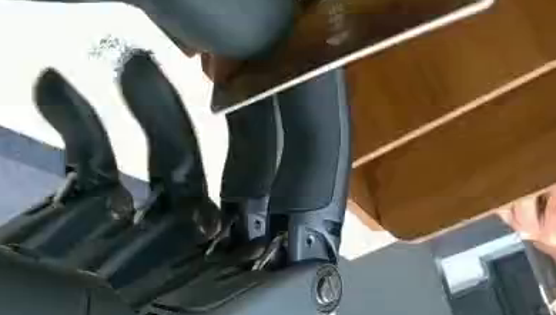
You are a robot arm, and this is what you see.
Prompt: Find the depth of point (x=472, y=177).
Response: It's 18.6 centimetres away.

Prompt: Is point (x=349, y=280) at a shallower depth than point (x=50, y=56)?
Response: No.

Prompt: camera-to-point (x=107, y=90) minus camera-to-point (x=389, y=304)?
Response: Just about -81.1 centimetres.

